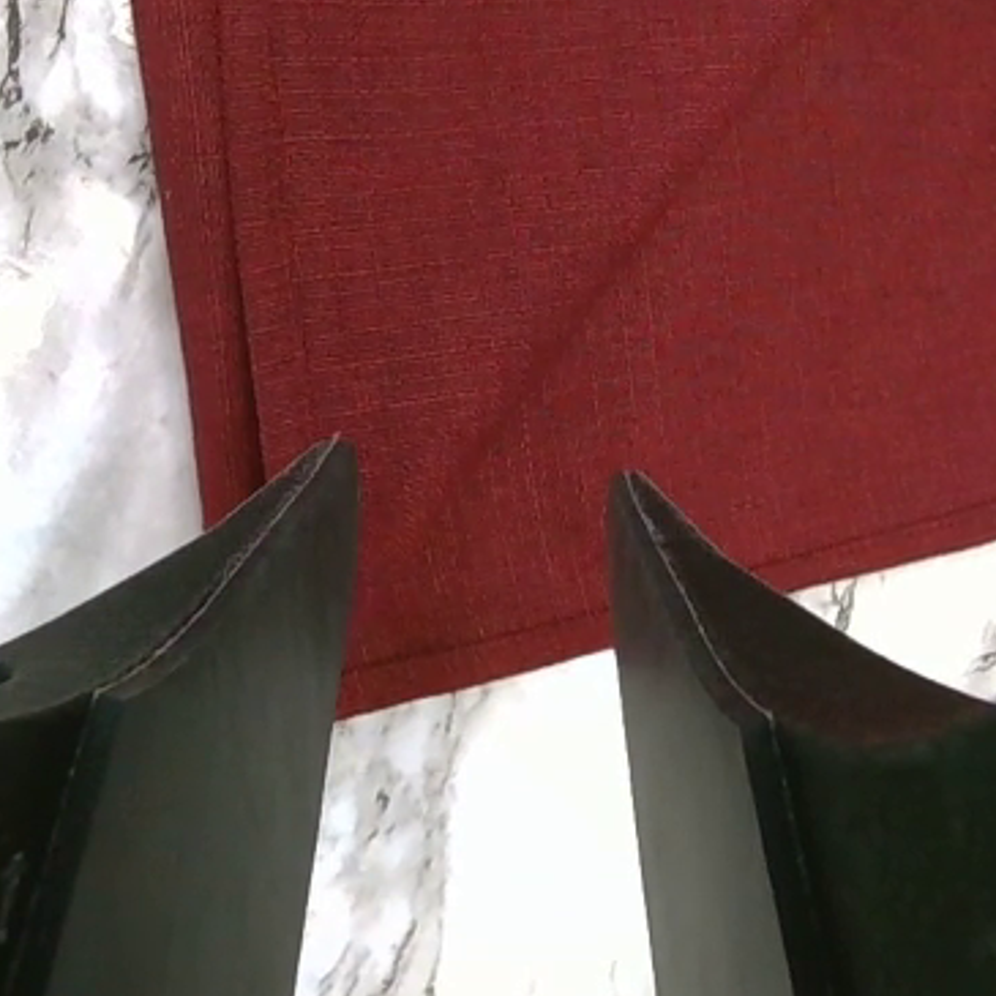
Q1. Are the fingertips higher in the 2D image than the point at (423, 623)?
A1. Yes.

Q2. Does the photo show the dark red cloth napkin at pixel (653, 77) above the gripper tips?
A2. Yes.

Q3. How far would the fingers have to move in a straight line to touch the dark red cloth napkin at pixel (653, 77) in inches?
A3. 5 inches.

